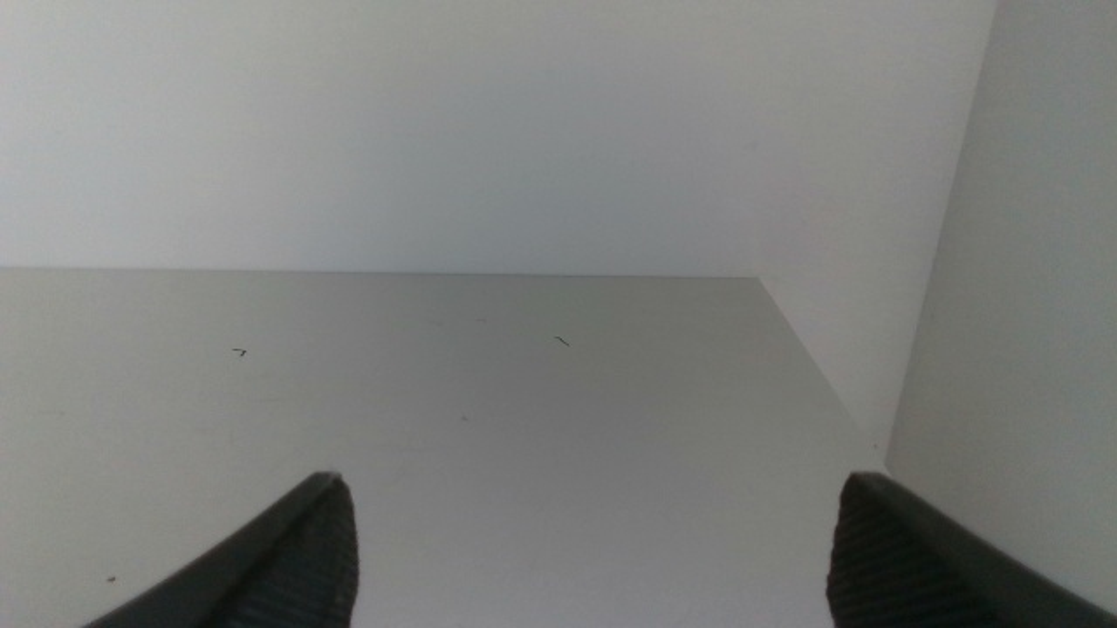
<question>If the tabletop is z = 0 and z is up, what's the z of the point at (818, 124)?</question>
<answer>~13.4 cm</answer>
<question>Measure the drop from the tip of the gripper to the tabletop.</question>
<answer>~17.7 cm</answer>
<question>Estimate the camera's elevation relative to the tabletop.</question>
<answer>~25.6 cm</answer>
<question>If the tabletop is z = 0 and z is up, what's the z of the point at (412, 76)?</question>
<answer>~16.4 cm</answer>
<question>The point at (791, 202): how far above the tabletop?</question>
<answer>~6.9 cm</answer>
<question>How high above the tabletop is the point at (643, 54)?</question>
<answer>~18.4 cm</answer>
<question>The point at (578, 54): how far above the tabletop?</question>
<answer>~18.3 cm</answer>
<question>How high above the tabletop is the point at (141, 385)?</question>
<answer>~0.0 cm</answer>
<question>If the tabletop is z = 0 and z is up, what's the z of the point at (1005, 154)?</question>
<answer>~12.5 cm</answer>
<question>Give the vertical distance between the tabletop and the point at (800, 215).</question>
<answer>~5.8 cm</answer>
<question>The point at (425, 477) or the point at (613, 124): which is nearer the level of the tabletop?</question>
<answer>the point at (425, 477)</answer>
